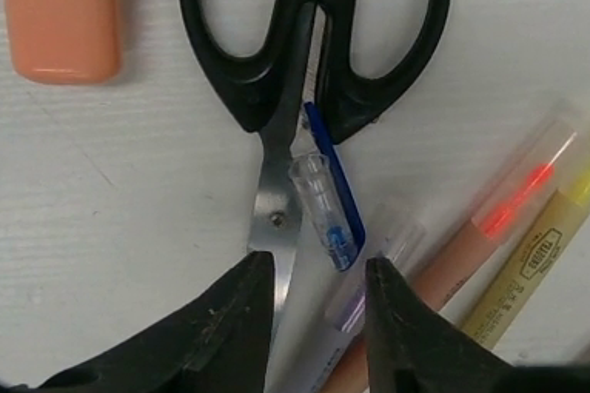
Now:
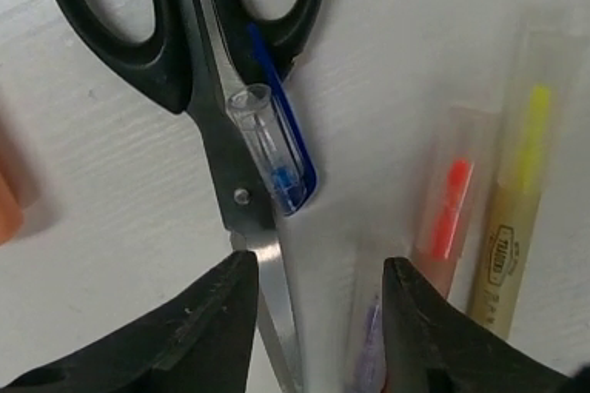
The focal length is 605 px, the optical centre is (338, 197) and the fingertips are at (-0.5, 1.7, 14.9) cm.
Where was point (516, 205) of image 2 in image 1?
[569, 215]
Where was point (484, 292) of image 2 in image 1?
[511, 281]
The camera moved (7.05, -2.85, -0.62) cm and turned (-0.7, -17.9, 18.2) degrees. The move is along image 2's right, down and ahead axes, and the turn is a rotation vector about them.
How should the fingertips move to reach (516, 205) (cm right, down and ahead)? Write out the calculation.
In image 1: (569, 215)
Lens distortion: small
Corrected for the turn = (569, 215) rotated by (0.7, 17.9, -18.2) degrees = (812, 89)
Shift in x = 812 - 516 = 296 px
Pixels from centre = 812 - 338 = 474 px
Depth = (focal length · move right - pixels from centre · move ahead) / shift = (605 · 7.05 - 474 · (-0.62)) / 296 = (4265.25 - (-293.88)) / 296 = 4559.13 / 296 = 15.4 cm
Right of the camera = (x - centre x) · depth / focal length = (516 - 338) · 15.4 / 605 = 4.5 cm
Down from the camera = (y - centre y) · depth / focal length = (205 - 197) · 15.4 / 605 = 0.2 cm
Offset = (right, down, depth) - fingertips = (4.5, 0.2, 15.4) - (-0.5, 1.7, 14.9) = (5.0, -1.5, 0.5) cm
Between the fingers? no
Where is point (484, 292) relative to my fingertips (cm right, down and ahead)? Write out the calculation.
In image 1: (511, 281)
Lens distortion: small
Corrected for the turn = (511, 281) rotated by (0.7, 17.9, -18.2) degrees = (761, 186)
Shift in x = 761 - 484 = 277 px
Pixels from centre = 761 - 338 = 423 px
Depth = (focal length · move right - pixels from centre · move ahead) / shift = (605 · 7.05 - 423 · (-0.62)) / 277 = (4265.25 - (-262.26)) / 277 = 4527.51 / 277 = 16.3 cm
Right of the camera = (x - centre x) · depth / focal length = (484 - 338) · 16.3 / 605 = 3.9 cm
Down from the camera = (y - centre y) · depth / focal length = (292 - 197) · 16.3 / 605 = 2.6 cm
Offset = (right, down, depth) - fingertips = (3.9, 2.6, 16.3) - (-0.5, 1.7, 14.9) = (4.4, 0.9, 1.4) cm
Between the fingers? maybe
